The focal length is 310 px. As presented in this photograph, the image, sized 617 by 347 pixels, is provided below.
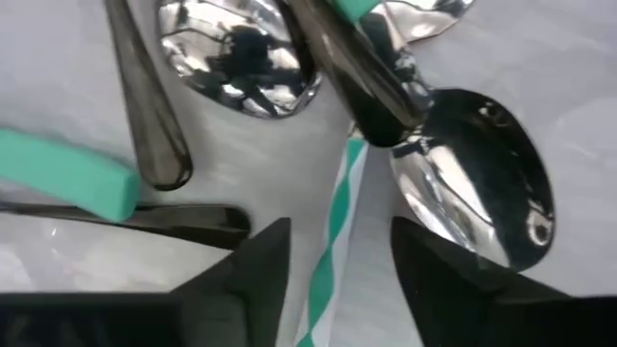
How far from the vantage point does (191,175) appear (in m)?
0.104

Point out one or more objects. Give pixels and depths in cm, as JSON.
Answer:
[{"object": "striped green-and-white handle", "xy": [339, 226], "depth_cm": 10.6}]

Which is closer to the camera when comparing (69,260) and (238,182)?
(238,182)

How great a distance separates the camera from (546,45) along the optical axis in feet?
0.277

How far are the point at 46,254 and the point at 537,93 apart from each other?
189 mm

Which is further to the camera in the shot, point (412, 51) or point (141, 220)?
point (141, 220)

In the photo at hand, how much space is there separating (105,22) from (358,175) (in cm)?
9.5

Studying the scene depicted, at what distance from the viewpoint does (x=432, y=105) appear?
3.44 inches

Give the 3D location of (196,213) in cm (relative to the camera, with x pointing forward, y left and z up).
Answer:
(11.1, 4.0, -1.4)

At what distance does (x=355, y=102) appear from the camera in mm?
86

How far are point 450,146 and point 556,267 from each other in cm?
5.8

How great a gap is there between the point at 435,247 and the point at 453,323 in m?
0.018

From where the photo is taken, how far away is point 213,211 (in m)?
0.110

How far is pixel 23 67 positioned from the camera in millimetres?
108

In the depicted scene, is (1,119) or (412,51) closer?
(412,51)

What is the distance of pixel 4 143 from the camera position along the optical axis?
0.359 feet

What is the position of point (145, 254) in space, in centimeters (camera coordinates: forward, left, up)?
(12.2, 6.5, -3.2)

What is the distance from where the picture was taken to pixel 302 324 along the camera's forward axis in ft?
0.391
